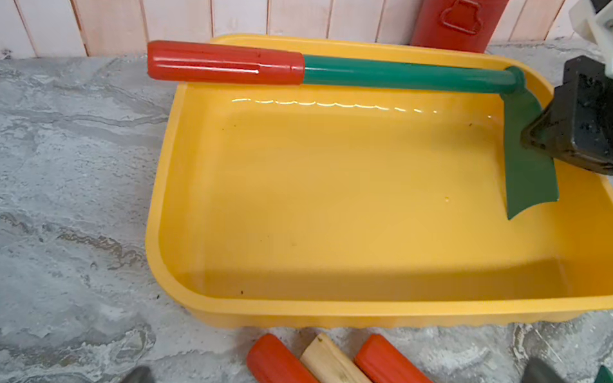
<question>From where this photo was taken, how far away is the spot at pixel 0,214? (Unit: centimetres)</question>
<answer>I'd estimate 35.5 centimetres.</answer>
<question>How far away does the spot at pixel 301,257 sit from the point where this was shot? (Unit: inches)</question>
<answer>Around 13.9 inches.</answer>
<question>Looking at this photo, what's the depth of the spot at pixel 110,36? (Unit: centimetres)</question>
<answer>Depth: 47.4 centimetres.</answer>
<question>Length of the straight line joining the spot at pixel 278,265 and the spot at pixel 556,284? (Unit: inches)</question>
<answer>Straight line: 9.1 inches.</answer>
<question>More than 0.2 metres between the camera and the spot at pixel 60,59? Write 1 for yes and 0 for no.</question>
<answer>1</answer>
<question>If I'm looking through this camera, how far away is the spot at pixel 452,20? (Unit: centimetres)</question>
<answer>Depth: 44.6 centimetres.</answer>
